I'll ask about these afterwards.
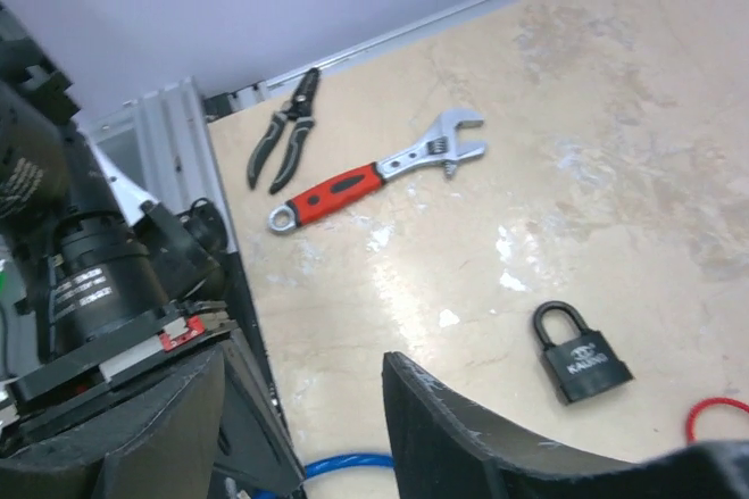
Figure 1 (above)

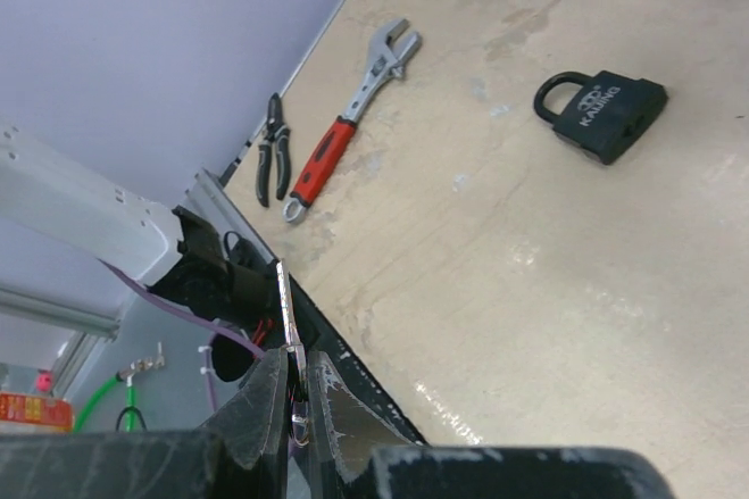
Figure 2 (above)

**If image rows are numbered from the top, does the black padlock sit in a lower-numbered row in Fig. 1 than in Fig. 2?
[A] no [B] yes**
[A]

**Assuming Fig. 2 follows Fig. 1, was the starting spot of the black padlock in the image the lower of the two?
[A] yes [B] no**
[A]

